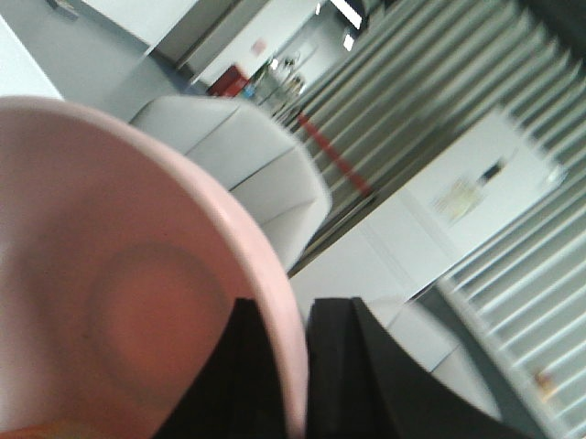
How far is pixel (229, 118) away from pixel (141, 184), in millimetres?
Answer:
approx. 964 mm
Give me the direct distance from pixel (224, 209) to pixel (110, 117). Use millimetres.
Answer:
approx. 36 mm
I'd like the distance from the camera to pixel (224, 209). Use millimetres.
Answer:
approx. 93 mm
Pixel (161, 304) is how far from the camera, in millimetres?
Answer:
approx. 154 mm
